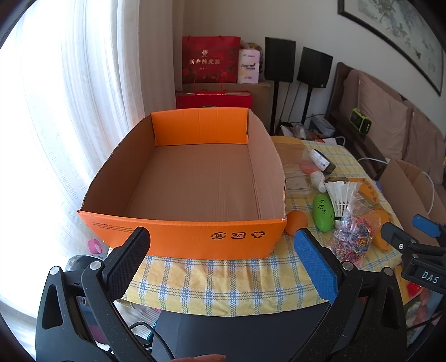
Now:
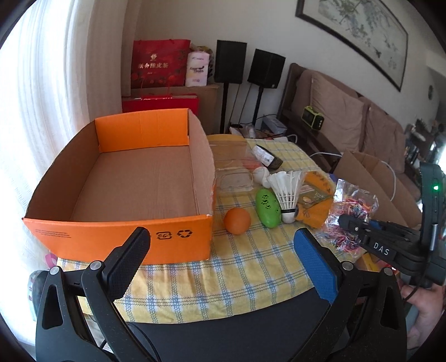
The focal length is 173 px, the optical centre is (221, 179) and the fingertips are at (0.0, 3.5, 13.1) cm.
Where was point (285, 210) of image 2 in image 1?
[339, 217]
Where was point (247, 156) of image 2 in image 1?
[304, 160]
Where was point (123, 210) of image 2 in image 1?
[183, 208]
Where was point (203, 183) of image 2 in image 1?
[266, 185]
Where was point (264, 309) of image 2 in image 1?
[309, 307]
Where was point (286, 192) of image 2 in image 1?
[342, 201]
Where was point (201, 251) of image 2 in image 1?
[262, 250]
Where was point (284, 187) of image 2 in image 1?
[340, 196]
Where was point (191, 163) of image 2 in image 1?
[251, 163]
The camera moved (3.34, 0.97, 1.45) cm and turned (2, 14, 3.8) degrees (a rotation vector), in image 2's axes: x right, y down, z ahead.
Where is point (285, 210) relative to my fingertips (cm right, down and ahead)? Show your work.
Same point in image 1: (339, 217)
Lens distortion: too large to triangulate
Depth by eye: about 26.2 cm
Right of the camera: about 10.3 cm
Down from the camera: about 5.0 cm
Offset = (right, down, depth) - fingertips = (10.3, 5.0, 26.2) - (0.0, 3.5, 13.1) = (10.3, 1.5, 13.1) cm
Is that point where the fingertips would close? no
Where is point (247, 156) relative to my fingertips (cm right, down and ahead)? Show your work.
Same point in image 1: (304, 160)
Lens distortion: small
With the camera's turn undone = (304, 160) rotated by (-2, -14, -3.8) degrees = (255, 164)
Shift in x = 255 - 247 = 8 px, too small to triangulate
Depth by eye: about 35.8 cm
Right of the camera = (x - centre x) * depth / focal length = (247 - 221) * 35.8 / 173 = 5.4 cm
Down from the camera = (y - centre y) * depth / focal length = (156 - 179) * 35.8 / 173 = -4.8 cm
Offset = (right, down, depth) - fingertips = (5.4, -4.8, 35.8) - (0.0, 3.5, 13.1) = (5.4, -8.3, 22.7) cm
Is that point where the fingertips would close? no
